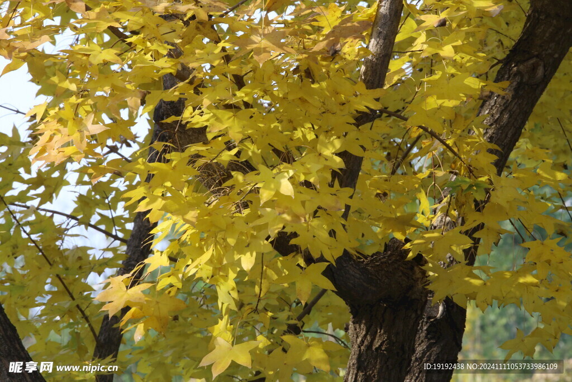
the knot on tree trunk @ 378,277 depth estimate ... 133 cm
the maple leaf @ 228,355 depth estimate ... 104 cm
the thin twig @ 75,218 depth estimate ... 159 cm
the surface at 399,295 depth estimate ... 136 cm
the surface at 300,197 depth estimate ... 99 cm
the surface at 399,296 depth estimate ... 136 cm
